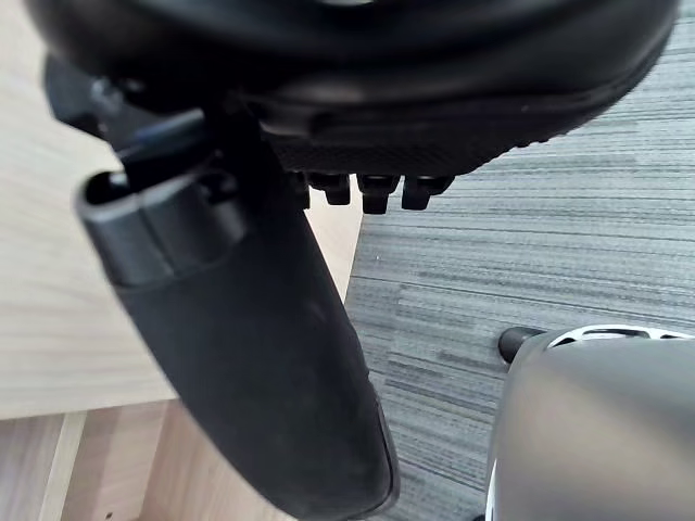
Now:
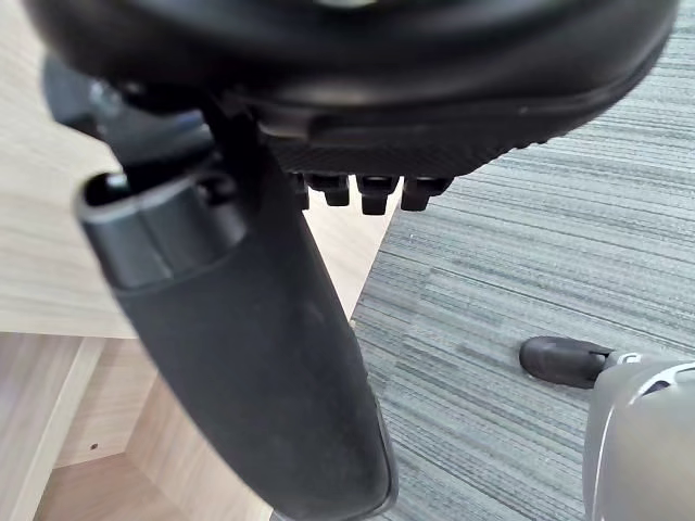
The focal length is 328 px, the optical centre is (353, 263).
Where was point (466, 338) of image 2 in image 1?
[444, 344]
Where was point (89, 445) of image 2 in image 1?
[104, 515]
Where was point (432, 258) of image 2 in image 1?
[400, 275]
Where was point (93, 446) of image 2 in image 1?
[109, 515]
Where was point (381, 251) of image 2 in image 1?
[353, 276]
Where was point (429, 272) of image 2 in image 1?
[399, 289]
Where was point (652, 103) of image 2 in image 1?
hidden
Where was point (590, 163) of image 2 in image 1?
[524, 162]
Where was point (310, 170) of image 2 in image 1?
on the gripper
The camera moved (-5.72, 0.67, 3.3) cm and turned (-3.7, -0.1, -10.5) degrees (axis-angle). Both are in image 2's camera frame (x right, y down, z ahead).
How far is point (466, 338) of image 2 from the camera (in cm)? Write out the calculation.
Same point in image 1: (444, 344)
Lens distortion: small
Corrected for the turn = (444, 344) rotated by (3.7, 0.1, 10.5) degrees = (429, 337)
Disparity in x = 429 - 466 = -37 px
Pixels from centre = 429 - 353 = 76 px
Depth = (focal length * move right - pixels from centre * move ahead) / disparity = (328 * (-5.72) - 76 * 3.3) / (-37) = (-1876.16 - 250.8) / (-37) = -2126.96 / (-37) = 57.5 cm
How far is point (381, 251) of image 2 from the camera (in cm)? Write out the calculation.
Same point in image 1: (353, 276)
Lens distortion: small
Corrected for the turn = (353, 276) rotated by (3.7, 0.1, 10.5) degrees = (353, 255)
Disparity in x = 353 - 381 = -28 px
Pixels from centre = 353 - 353 = 0 px
Depth = (focal length * move right - pixels from centre * move ahead) / disparity = (328 * (-5.72) - 0 * 3.3) / (-28) = (-1876.16 - 0) / (-28) = -1876.16 / (-28) = 67.0 cm
